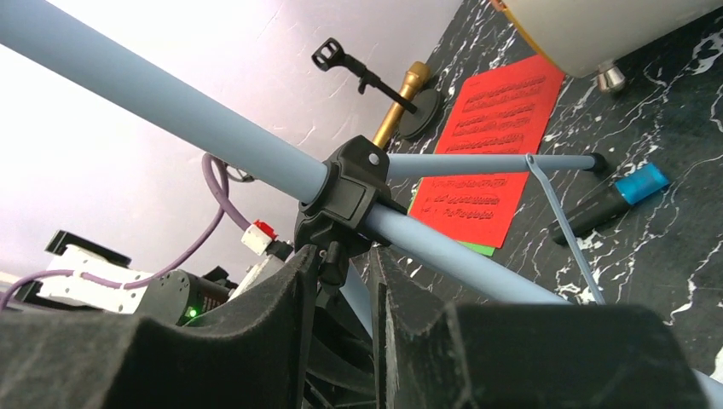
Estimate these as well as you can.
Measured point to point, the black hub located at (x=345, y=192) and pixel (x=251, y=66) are 68.5 cm apart.
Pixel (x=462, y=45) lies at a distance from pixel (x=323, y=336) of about 65.8 cm.
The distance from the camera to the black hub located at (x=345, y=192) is 16.6 cm.
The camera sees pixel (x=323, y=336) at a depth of 27.3 cm.
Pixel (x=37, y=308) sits 42.2 cm from the camera.
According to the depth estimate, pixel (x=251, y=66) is 75.1 cm from the camera.
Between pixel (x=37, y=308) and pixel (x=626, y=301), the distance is 60.6 cm.
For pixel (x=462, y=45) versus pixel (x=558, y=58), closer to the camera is pixel (x=558, y=58).
